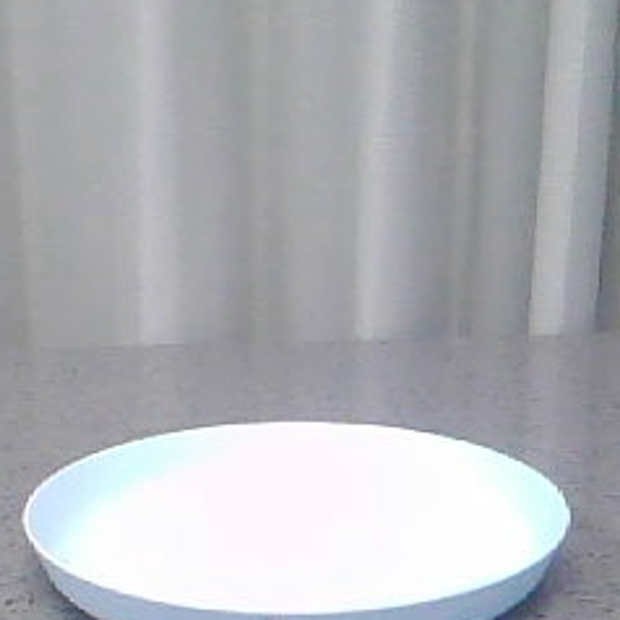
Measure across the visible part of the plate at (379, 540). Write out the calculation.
True size: about 17.5 cm
Edge pixels: (29, 540), (561, 540)
Size in pixels = 561 - 29 = 532 px
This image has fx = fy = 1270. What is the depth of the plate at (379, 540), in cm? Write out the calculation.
Depth = focal length * true size / size in pixels = 1270 * 17.5 / 532 = 41.8 cm
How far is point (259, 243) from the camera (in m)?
0.772
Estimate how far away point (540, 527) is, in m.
0.434
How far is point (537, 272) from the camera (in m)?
0.776
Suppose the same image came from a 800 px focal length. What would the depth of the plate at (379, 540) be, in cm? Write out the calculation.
Depth = focal length * true size / size in pixels = 800 * 17.5 / 532 = 26.3 cm
